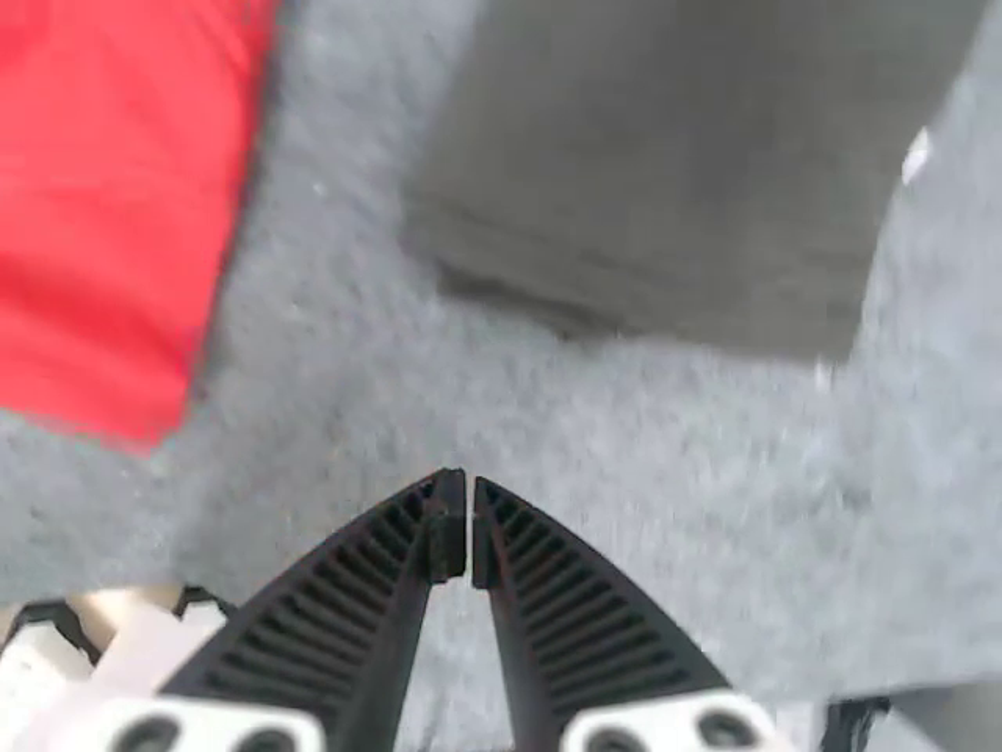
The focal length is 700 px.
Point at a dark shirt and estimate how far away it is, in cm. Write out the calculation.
Pixel: (689, 157)
Edge pixels: (410, 180), (899, 180)
Apparent size = 899 − 410 = 489 px
True size ≈ 15.5 cm
Depth = focal length × true size ÷ apparent size = 700 × 15.5 ÷ 489 = 22.2 cm
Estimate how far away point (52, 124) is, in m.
0.21
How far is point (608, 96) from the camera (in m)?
0.22
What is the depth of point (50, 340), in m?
0.23
